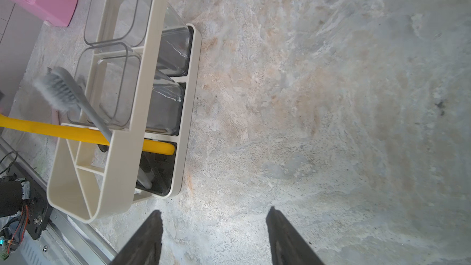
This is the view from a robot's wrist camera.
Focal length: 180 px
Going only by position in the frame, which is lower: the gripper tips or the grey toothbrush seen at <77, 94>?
the gripper tips
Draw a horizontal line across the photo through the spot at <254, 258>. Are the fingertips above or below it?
above
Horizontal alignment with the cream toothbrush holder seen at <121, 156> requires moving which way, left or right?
left
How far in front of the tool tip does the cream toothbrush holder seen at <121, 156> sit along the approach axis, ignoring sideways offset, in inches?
2.4 inches
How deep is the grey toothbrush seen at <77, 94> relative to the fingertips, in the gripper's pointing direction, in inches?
2.2 inches
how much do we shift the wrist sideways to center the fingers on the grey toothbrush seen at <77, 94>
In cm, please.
left: 9.6 centimeters
